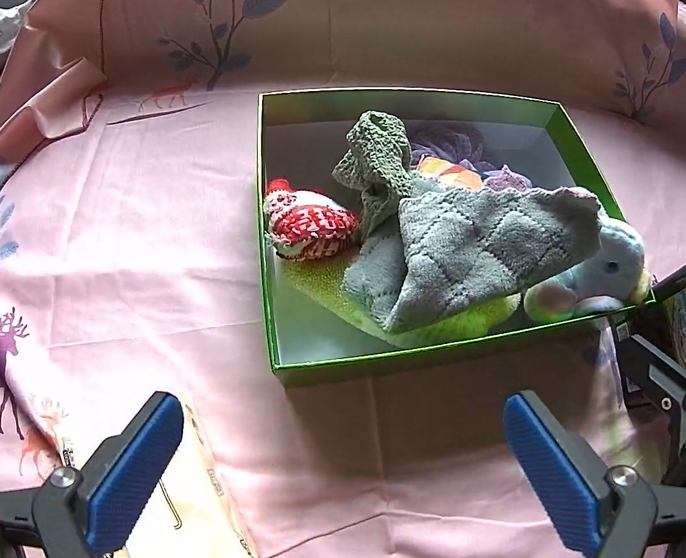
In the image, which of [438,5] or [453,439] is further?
[438,5]

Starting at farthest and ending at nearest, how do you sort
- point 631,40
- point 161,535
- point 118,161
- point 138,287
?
point 631,40 > point 118,161 > point 138,287 > point 161,535

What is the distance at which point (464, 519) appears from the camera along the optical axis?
0.211 meters

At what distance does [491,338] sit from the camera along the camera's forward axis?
0.193 meters

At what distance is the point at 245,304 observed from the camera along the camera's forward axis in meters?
0.267

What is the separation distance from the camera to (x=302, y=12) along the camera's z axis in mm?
350

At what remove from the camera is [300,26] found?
36.3 centimetres

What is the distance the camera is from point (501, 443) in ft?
0.772

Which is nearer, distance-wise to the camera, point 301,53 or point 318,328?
point 318,328

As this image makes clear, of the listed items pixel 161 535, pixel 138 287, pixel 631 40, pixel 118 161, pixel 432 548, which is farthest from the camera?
pixel 631 40

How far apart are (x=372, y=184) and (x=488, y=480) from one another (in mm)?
209

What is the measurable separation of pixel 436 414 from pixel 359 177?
0.163 meters

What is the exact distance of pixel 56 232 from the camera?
0.269 m

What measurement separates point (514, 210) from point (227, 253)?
20.2 centimetres

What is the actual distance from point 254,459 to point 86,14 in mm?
488

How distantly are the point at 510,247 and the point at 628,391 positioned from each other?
190 mm

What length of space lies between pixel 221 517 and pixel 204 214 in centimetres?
22.2

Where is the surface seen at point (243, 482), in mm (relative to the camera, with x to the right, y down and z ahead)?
(-64, 130, 217)

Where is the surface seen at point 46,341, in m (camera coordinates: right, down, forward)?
(-0.234, 0.047, 0.233)

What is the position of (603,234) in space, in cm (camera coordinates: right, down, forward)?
(16.2, -2.8, 19.9)

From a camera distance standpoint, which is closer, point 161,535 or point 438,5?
point 161,535

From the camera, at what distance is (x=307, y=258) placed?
23.4 centimetres

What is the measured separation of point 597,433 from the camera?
0.783 ft
